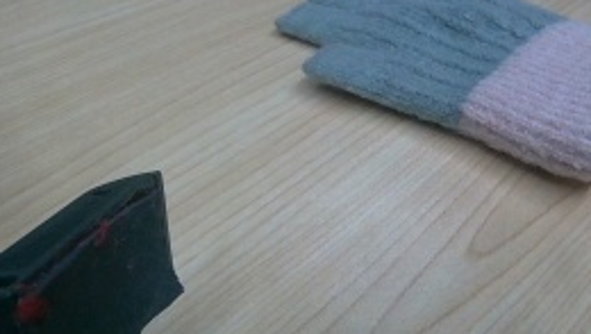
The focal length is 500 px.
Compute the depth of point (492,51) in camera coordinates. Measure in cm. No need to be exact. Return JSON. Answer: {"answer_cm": 18}
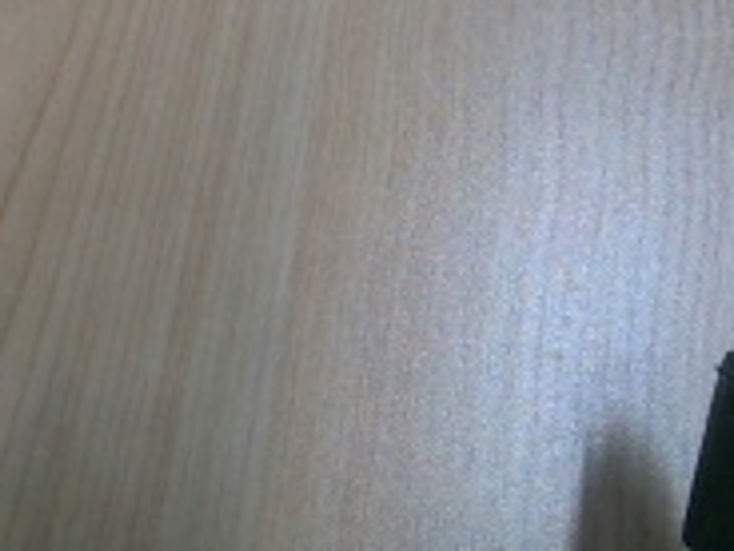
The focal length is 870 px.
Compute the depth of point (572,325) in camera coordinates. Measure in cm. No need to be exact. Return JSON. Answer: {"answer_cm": 12}
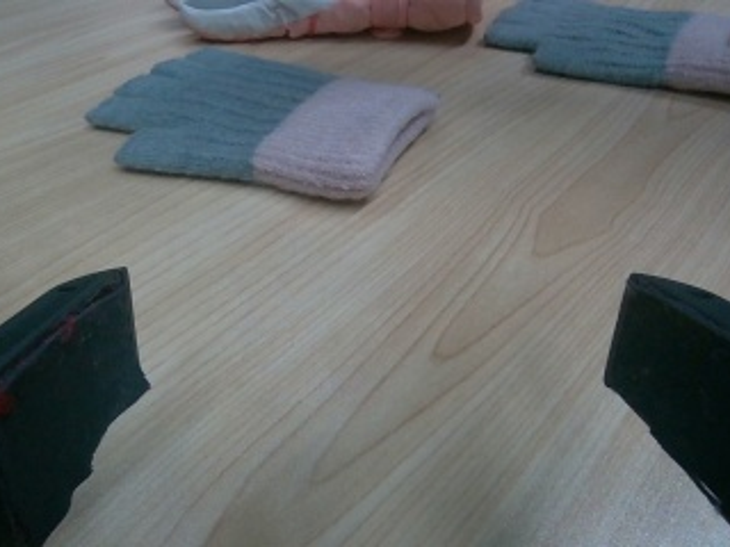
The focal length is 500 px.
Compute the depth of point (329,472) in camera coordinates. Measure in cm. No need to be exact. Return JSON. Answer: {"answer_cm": 12}
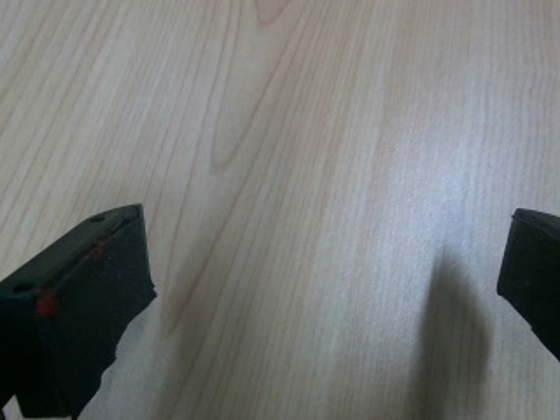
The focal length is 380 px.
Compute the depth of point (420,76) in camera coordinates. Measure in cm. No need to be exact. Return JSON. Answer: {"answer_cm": 13}
